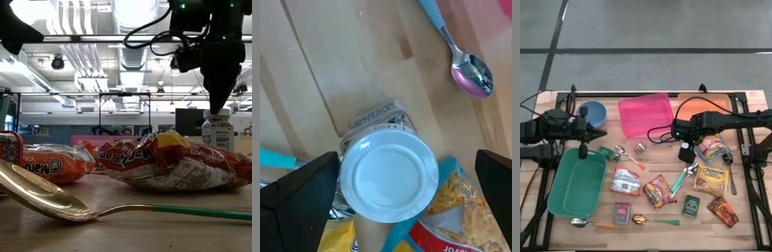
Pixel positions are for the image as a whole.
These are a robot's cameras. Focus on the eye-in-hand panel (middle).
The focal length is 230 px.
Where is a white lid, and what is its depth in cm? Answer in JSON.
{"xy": [388, 174], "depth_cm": 10.0}
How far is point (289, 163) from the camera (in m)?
0.197
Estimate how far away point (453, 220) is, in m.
0.186
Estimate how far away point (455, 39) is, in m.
0.194
